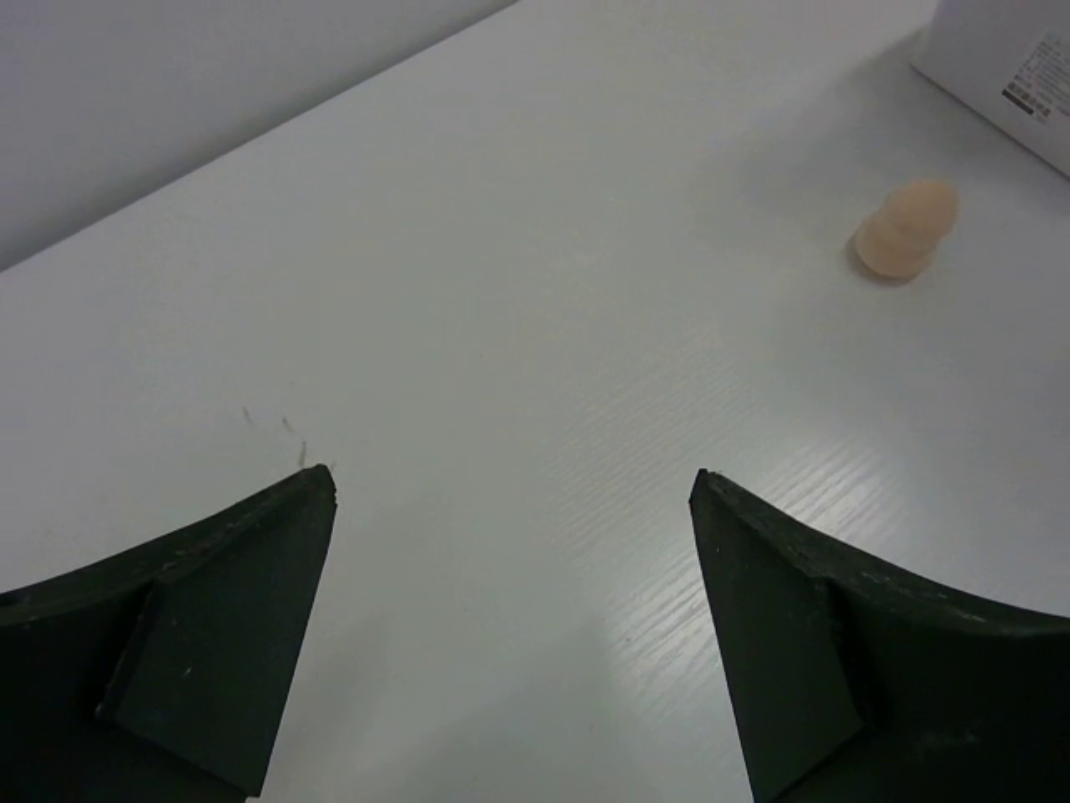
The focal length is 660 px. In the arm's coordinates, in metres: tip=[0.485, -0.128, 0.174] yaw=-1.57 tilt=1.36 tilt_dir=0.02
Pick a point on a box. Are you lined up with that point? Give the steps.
Box: at (997, 54)
Spot straight below the gripper: (557, 613)
Offset right in the picture ~ 0.262 m
Offset up in the picture ~ 0.297 m
Picture right, in the arm's axes = (cos(yaw), sin(yaw)) = (cos(-1.57), sin(-1.57)) = (0.001, -1.000)
Picture up, in the arm's axes = (-sin(yaw), cos(yaw)) = (1.000, 0.001)
Move = offset right * picture right + offset up * picture up = 0.262 * (0.001, -1.000) + 0.297 * (1.000, 0.001) = (0.297, -0.262) m
Goal = tip + move = (0.485, -0.128) + (0.297, -0.262) = (0.782, -0.390) m
Distance to move = sqrt(0.297**2 + (-0.262)**2) = 0.396 m
Lined up (within 0.02 m)? 0.396 >= 0.02, so no
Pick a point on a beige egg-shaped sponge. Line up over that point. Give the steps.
Beige egg-shaped sponge: at (896, 241)
Spot straight below the gripper: (557, 613)
Offset right in the picture ~ 0.179 m
Offset up in the picture ~ 0.174 m
Picture right, in the arm's axes = (cos(yaw), sin(yaw)) = (cos(-1.57), sin(-1.57)) = (0.001, -1.000)
Picture up, in the arm's axes = (-sin(yaw), cos(yaw)) = (1.000, 0.001)
Move = offset right * picture right + offset up * picture up = 0.179 * (0.001, -1.000) + 0.174 * (1.000, 0.001) = (0.174, -0.179) m
Goal = tip + move = (0.485, -0.128) + (0.174, -0.179) = (0.659, -0.307) m
Distance to move = sqrt(0.174**2 + (-0.179)**2) = 0.250 m
Lined up to begin with (within 0.02 m)? 0.250 >= 0.02, so no
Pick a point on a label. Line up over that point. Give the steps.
Label: at (1039, 87)
Spot straight below the gripper: (557, 613)
Offset right in the picture ~ 0.279 m
Offset up in the picture ~ 0.272 m
Picture right, in the arm's axes = (cos(yaw), sin(yaw)) = (cos(-1.57), sin(-1.57)) = (0.001, -1.000)
Picture up, in the arm's axes = (-sin(yaw), cos(yaw)) = (1.000, 0.001)
Move = offset right * picture right + offset up * picture up = 0.279 * (0.001, -1.000) + 0.272 * (1.000, 0.001) = (0.272, -0.279) m
Goal = tip + move = (0.485, -0.128) + (0.272, -0.279) = (0.757, -0.407) m
Distance to move = sqrt(0.272**2 + (-0.279)**2) = 0.390 m
Lined up to begin with (within 0.02 m)? 0.390 >= 0.02, so no
